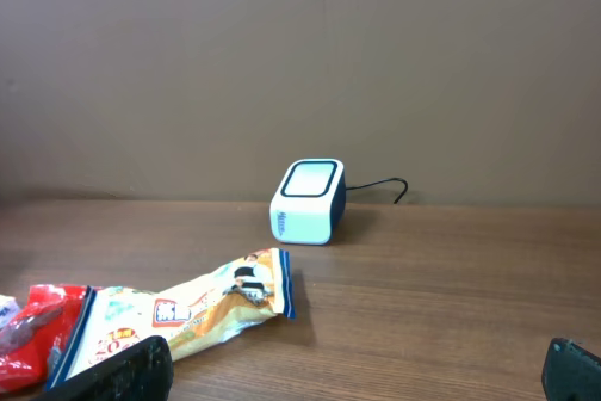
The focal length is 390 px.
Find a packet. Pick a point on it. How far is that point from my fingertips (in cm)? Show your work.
Where the fingertips would meet: pixel (356, 356), depth ≈ 9.5 cm
Packet: pixel (200, 312), depth ≈ 35.7 cm
Ahead = object depth − fingertip depth = 35.7 − 9.5 = 26.2 cm
Right of the fingertips ≈ -14.5 cm
Down from the fingertips ≈ 5.6 cm
Total distance = √(ahead² + right² + down²) = √(26.2² + (-14.5)² + 5.6²) = 30.5 cm
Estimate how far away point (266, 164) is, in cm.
68.2
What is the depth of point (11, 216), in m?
0.759
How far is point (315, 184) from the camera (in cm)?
55.1
